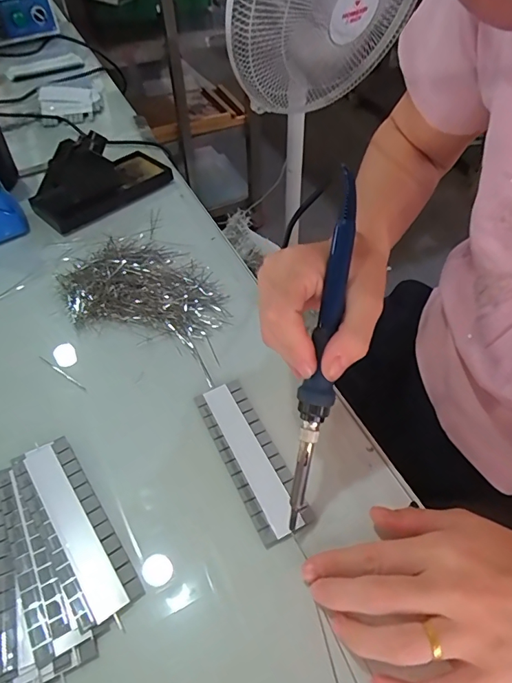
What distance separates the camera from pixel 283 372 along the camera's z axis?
37.1 centimetres

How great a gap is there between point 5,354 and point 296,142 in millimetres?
906

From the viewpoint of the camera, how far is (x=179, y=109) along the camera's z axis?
1.424m

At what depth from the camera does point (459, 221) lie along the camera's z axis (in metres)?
0.507

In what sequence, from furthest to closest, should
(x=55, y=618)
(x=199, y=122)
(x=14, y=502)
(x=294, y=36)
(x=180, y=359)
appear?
(x=199, y=122) > (x=294, y=36) > (x=180, y=359) > (x=14, y=502) > (x=55, y=618)

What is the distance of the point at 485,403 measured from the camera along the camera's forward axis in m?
0.368

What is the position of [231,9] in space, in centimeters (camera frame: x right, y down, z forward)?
(-3.7, -49.8, 67.4)

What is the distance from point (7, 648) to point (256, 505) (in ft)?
0.521

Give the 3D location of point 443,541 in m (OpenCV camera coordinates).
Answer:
(0.106, 0.113, 0.253)

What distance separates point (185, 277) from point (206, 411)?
16.1cm

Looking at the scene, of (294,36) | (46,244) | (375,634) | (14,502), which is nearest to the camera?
(375,634)

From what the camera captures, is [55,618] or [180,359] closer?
[55,618]

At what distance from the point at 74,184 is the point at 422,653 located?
1.795ft

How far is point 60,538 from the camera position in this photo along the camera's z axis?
289 millimetres

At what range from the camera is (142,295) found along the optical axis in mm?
437

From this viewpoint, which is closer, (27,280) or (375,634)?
(375,634)

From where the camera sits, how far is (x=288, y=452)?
32.4 centimetres

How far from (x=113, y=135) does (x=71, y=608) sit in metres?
1.172

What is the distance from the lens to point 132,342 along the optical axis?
1.323ft

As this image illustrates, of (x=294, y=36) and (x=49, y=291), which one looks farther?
(x=294, y=36)

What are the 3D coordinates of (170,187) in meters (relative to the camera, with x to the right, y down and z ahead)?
(-0.111, -0.199, 0.581)

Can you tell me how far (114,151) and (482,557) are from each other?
2.072ft

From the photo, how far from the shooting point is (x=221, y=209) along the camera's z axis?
2.002 metres
